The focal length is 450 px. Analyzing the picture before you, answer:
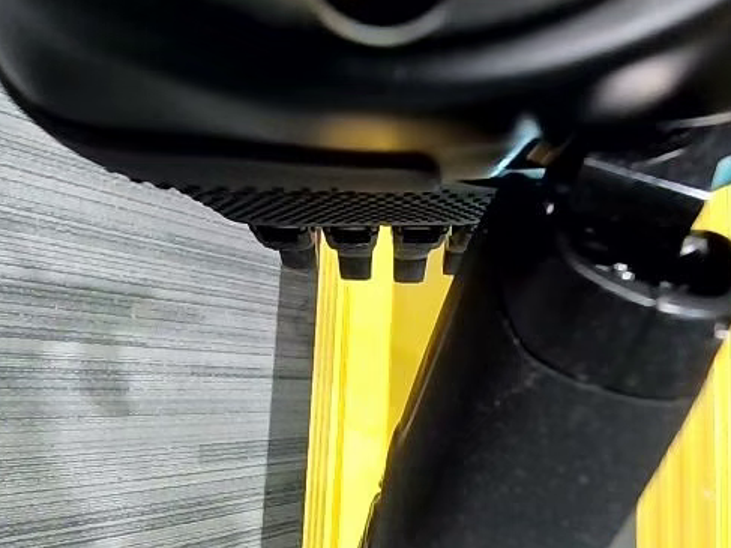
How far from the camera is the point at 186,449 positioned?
610 mm

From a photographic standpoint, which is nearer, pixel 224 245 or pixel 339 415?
pixel 339 415

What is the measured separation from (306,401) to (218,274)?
25.2 centimetres

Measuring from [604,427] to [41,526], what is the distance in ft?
2.110

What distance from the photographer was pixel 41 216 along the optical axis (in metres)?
0.531

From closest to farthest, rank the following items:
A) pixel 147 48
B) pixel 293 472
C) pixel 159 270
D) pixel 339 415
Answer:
pixel 147 48, pixel 339 415, pixel 159 270, pixel 293 472

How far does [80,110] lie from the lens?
5.7cm

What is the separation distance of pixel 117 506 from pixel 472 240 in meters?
0.647

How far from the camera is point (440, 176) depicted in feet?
0.218

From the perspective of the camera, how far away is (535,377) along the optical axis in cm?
5.8

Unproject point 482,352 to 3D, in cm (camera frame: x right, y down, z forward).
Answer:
(1.6, 1.1, 6.1)

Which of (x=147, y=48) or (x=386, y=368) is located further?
(x=386, y=368)

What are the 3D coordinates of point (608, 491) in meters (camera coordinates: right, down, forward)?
(0.035, 0.031, 0.061)

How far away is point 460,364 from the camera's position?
0.064 m

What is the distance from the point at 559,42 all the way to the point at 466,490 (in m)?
0.059

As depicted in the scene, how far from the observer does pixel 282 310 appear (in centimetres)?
72.6

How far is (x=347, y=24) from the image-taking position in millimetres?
51

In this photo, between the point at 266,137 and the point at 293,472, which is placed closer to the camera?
the point at 266,137

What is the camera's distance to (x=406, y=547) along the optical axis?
0.071 metres

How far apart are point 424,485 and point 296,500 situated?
73.9cm

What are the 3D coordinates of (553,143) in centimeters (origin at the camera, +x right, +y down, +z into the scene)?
(2.4, -1.7, 5.9)

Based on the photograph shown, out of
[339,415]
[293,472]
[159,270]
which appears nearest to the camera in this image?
[339,415]
